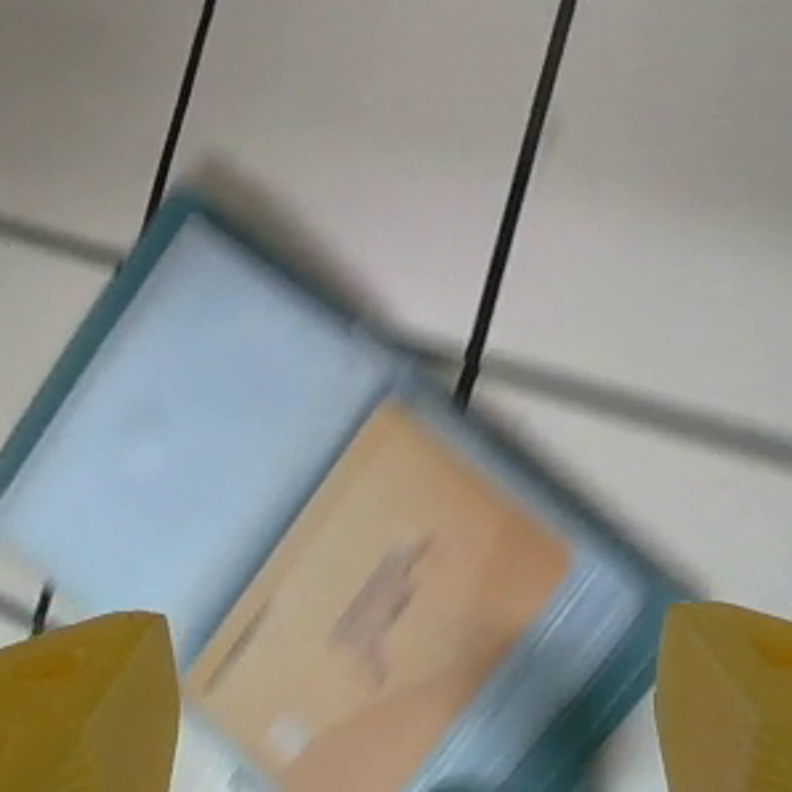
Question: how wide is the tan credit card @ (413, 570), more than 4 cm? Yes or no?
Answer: Yes

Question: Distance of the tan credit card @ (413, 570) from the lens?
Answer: Around 9.0 in

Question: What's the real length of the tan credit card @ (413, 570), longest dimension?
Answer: Around 3.3 in

